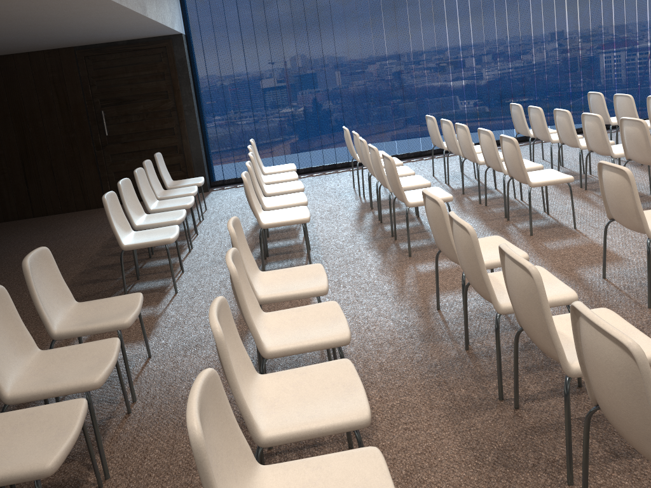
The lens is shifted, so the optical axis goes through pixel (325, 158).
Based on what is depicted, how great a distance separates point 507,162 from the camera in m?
5.22

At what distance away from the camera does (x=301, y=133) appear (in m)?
9.01

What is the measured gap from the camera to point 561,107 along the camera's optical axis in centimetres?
941

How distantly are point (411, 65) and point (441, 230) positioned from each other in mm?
6061

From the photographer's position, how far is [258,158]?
23.4 feet

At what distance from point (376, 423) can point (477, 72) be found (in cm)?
733

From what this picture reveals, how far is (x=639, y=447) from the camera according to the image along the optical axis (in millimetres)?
1674

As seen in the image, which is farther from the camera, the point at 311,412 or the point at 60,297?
the point at 60,297

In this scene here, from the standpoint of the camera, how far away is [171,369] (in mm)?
3494

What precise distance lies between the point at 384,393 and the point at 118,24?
16.2 ft

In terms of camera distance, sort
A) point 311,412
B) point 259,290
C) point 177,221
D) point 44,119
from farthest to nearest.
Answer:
1. point 44,119
2. point 177,221
3. point 259,290
4. point 311,412

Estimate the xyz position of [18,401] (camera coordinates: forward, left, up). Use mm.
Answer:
(2509, 1384, -1096)

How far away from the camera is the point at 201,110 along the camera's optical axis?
28.8 ft

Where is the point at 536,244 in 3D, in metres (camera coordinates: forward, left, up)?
(4.81, -1.82, -0.74)

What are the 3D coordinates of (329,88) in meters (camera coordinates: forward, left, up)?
(8.95, -0.07, 1.12)

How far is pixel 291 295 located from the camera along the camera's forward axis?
10.7 feet

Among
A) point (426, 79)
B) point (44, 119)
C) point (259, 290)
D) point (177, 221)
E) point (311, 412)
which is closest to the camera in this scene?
point (311, 412)

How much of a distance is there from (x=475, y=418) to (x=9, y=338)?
91.3 inches

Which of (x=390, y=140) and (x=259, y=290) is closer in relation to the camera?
(x=259, y=290)

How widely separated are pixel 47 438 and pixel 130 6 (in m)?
3.87

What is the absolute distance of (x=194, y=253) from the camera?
18.9 feet

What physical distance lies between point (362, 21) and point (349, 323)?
6.03 metres

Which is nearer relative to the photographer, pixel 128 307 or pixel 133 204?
pixel 128 307
